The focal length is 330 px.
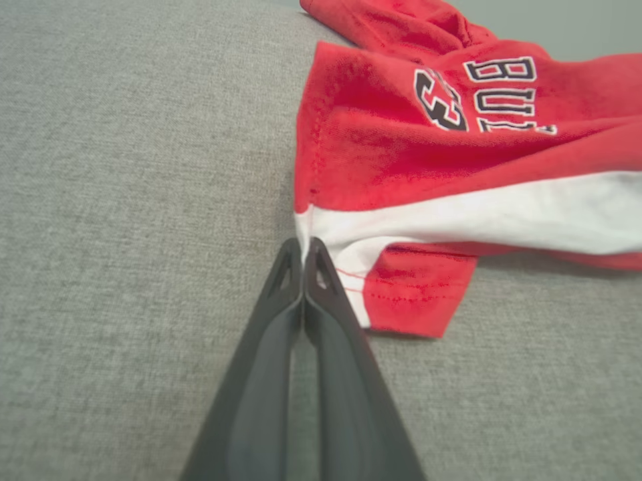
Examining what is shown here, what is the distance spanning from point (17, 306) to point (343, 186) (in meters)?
0.101

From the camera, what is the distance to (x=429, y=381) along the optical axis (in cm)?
9.3

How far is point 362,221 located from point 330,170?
2.1 centimetres

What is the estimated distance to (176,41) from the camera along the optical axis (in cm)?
16.1

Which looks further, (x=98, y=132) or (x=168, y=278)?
(x=98, y=132)

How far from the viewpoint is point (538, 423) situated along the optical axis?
9.5cm

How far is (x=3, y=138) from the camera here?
9.9 cm

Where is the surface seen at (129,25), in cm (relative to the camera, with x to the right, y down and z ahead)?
(-10.2, -11.6, 16.1)

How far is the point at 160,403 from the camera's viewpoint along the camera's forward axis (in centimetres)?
7.4

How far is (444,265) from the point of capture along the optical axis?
113 mm

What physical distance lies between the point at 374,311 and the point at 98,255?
0.081m

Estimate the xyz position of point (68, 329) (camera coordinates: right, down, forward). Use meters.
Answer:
(-0.062, 0.022, 0.076)

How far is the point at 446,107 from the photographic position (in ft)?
0.430

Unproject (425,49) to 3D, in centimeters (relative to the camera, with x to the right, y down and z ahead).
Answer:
(6.0, -11.0, 18.9)

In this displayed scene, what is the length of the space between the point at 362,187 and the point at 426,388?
66 mm

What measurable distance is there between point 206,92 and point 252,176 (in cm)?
5.4

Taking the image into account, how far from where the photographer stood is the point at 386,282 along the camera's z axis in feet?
0.346

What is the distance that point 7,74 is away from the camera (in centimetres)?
11.7

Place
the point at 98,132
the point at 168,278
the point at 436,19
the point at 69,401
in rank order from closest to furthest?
the point at 69,401 < the point at 168,278 < the point at 98,132 < the point at 436,19

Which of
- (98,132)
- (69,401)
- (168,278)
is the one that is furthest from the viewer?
(98,132)

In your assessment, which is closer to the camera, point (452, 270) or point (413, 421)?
point (413, 421)

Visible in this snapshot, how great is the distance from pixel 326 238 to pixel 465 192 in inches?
2.01
